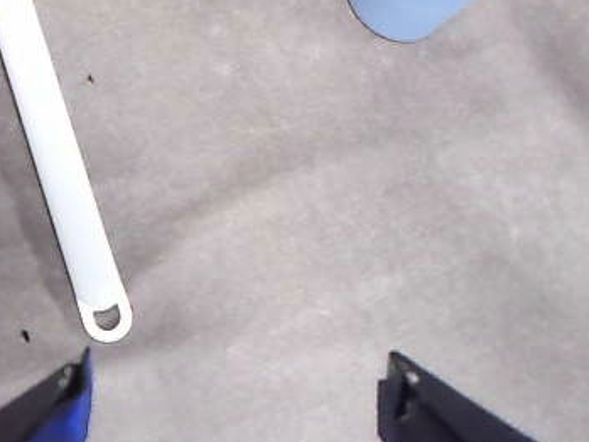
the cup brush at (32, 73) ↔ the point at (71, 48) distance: 0.04 m
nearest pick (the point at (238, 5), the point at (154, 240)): the point at (154, 240)
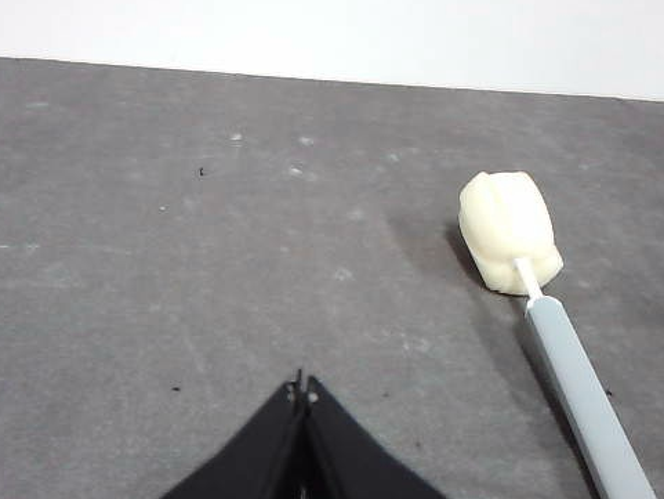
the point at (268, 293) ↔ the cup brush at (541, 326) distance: 0.15 m
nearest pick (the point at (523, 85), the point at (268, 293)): the point at (268, 293)
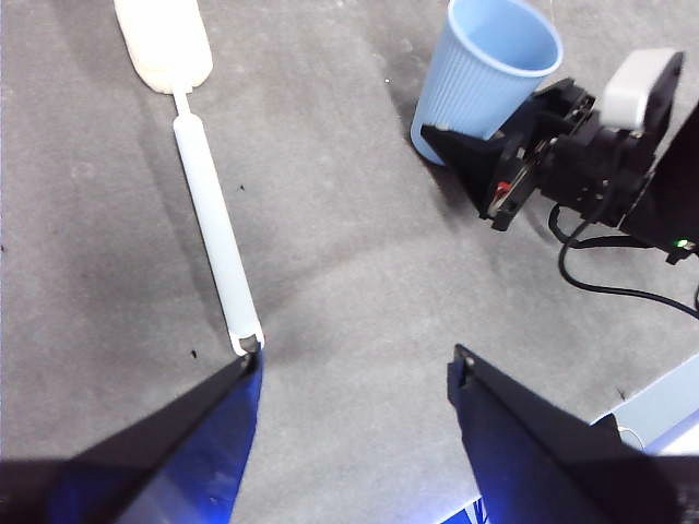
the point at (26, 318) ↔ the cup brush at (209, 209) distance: 0.12 m
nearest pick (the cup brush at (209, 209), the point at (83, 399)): the point at (83, 399)
